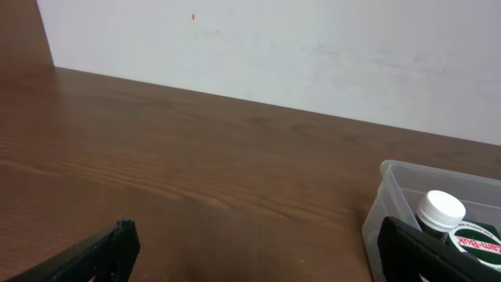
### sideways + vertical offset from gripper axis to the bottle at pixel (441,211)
right: 5.9 in / down: 2.5 in

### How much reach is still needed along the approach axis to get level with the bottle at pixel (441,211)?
about 3.3 in

